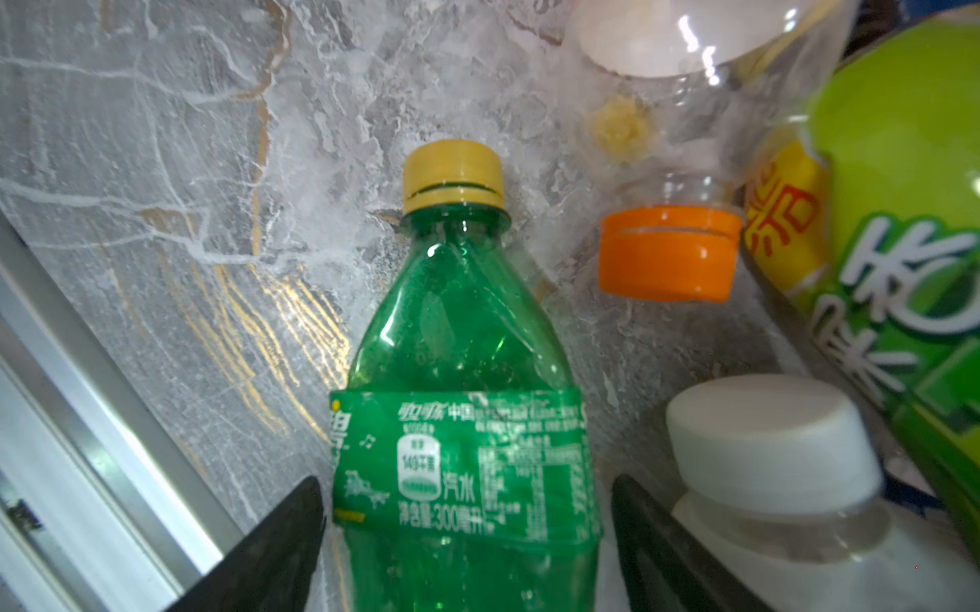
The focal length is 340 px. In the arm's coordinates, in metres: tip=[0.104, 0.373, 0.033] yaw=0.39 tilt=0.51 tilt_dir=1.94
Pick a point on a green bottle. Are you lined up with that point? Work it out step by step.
Green bottle: at (461, 371)
Spot straight below the gripper: (462, 495)
Offset right in the image ≈ 0.000 m
Offset up in the image ≈ 0.034 m
Image right, in the arm's axes = (cos(yaw), sin(yaw)) = (cos(0.39), sin(0.39)) = (0.925, 0.380)
Image up, in the arm's axes = (-sin(yaw), cos(yaw)) = (-0.380, 0.925)
Move = offset right * image right + offset up * image up = 0.000 * (0.925, 0.380) + 0.034 * (-0.380, 0.925) = (-0.013, 0.031) m
Target = tip + move = (0.104, 0.373) + (-0.013, 0.031) = (0.091, 0.404) m
Length of the move = sqrt((-0.013)^2 + 0.031^2) = 0.034 m
Lined up (within 0.02 m)? 0.034 >= 0.02, so no
